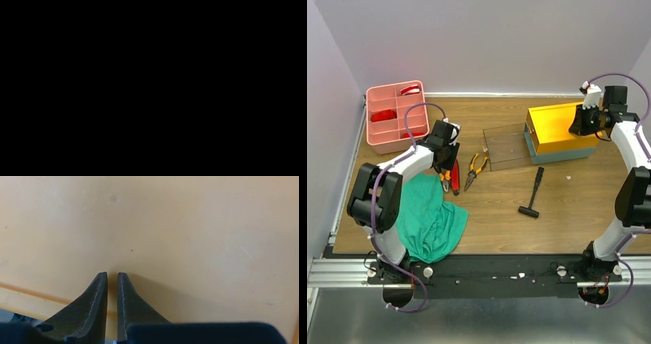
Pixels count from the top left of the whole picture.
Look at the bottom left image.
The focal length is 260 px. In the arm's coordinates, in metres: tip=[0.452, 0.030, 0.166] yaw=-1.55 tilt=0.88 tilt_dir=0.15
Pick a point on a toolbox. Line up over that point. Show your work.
Toolbox: pixel (134, 184)
Spot straight below the gripper: (113, 278)
Offset right in the image: about 0.013 m
Offset up in the image: about 0.054 m
Image right, in the arm's axes = (cos(yaw), sin(yaw)) = (cos(-1.55), sin(-1.55)) = (0.021, -1.000)
Image up, in the arm's axes = (-sin(yaw), cos(yaw)) = (1.000, 0.021)
Move = offset right * image right + offset up * image up = 0.013 * (0.021, -1.000) + 0.054 * (1.000, 0.021) = (0.054, -0.012) m
New position = tip + move = (0.452, 0.030) + (0.054, -0.012) = (0.506, 0.018) m
Length of the move = sqrt(0.054^2 + (-0.012)^2) = 0.055 m
Lined up already (within 0.02 m)? 0.055 >= 0.02, so no
